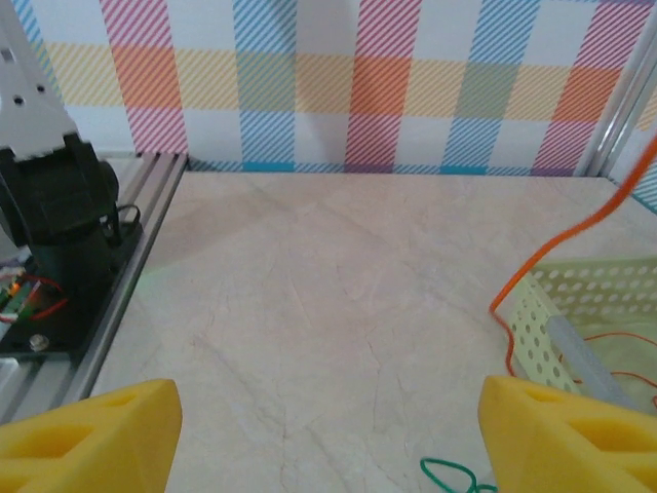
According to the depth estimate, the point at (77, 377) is 32.2 centimetres from the camera.
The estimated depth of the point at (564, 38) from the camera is 60.4 centimetres.
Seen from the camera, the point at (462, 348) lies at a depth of 36.9 centimetres.
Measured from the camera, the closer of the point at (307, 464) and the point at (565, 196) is the point at (307, 464).
